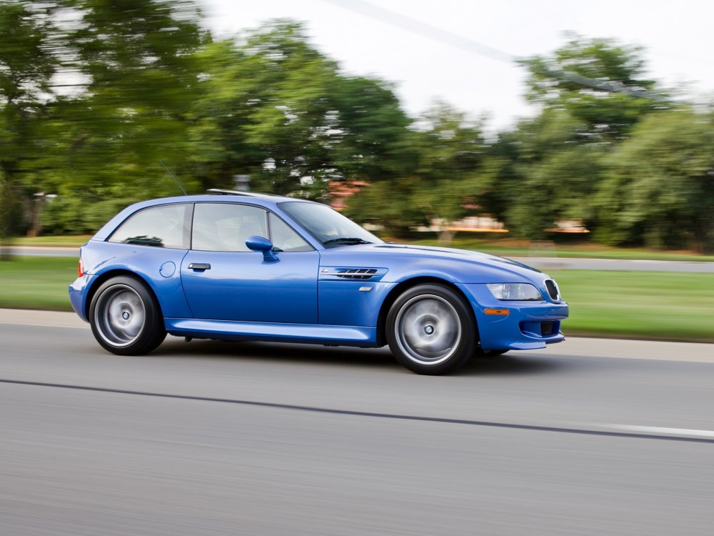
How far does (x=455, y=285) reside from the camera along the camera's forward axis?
6887 millimetres

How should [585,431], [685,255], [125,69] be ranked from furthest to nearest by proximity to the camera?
[685,255]
[125,69]
[585,431]

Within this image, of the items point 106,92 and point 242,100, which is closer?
point 106,92

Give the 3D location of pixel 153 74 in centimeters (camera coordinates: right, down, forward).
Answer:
(-450, -426, 1905)

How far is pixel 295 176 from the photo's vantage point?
4216 cm

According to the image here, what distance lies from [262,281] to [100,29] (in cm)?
1348

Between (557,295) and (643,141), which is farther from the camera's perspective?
(643,141)

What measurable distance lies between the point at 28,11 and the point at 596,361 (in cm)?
1576

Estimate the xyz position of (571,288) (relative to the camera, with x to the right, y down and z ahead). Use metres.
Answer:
(3.91, 0.37, 15.71)

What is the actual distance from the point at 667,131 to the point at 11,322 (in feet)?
108

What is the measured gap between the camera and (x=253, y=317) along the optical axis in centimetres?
748

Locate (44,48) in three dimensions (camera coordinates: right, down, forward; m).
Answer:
(-6.97, -4.88, 19.25)

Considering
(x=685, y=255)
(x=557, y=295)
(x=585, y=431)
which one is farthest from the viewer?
(x=685, y=255)

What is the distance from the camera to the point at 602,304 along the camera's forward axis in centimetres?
1255

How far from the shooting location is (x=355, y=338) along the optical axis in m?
7.10

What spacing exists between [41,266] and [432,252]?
17.5 metres

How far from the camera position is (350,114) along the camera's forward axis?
39844 millimetres

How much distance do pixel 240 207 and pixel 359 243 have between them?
3.70ft

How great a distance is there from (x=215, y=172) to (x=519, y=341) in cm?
3580

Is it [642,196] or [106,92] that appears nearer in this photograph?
[106,92]

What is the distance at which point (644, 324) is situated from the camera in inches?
390

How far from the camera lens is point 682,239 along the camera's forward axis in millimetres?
40031

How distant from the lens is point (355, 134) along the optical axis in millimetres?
40375
